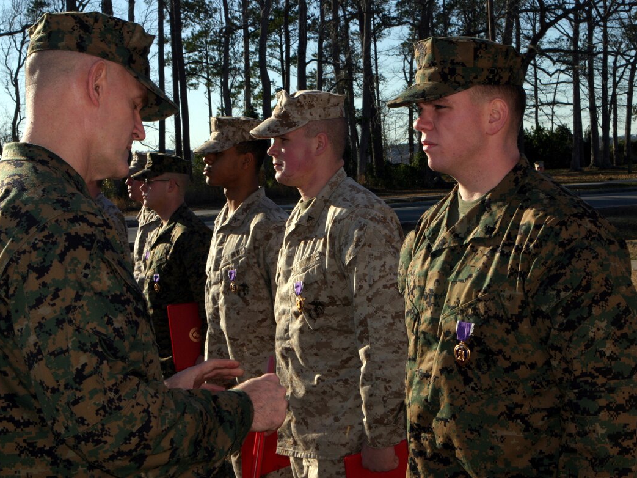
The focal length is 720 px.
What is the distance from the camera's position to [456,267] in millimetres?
2342

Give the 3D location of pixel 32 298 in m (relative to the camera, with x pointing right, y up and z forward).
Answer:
(-0.66, -0.14, 1.65)

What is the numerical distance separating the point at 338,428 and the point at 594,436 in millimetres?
1628

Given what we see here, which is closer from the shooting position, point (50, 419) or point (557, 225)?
point (50, 419)

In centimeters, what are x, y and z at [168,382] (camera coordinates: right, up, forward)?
(-48, -45, 228)

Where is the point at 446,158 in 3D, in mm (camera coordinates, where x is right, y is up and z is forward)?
(439, 276, 2468)

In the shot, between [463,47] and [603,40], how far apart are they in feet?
120

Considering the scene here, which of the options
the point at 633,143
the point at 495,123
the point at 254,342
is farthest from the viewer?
the point at 633,143

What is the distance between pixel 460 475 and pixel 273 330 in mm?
2163

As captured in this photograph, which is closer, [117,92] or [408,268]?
[117,92]

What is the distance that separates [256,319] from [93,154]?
2338 millimetres

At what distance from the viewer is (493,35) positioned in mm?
20238

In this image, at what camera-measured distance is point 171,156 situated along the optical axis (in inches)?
221

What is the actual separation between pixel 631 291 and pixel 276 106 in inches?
94.1

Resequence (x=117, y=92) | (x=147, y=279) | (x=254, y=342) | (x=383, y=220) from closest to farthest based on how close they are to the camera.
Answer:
(x=117, y=92) < (x=383, y=220) < (x=254, y=342) < (x=147, y=279)

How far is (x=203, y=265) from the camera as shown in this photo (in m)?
5.03

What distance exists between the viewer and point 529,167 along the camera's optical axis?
237 cm

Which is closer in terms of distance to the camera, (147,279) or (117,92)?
(117,92)

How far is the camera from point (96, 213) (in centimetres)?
179

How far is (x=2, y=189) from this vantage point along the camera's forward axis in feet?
5.89

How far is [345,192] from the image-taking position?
3.55 m

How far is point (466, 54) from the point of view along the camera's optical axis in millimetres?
2437

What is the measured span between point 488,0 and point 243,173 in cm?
1818
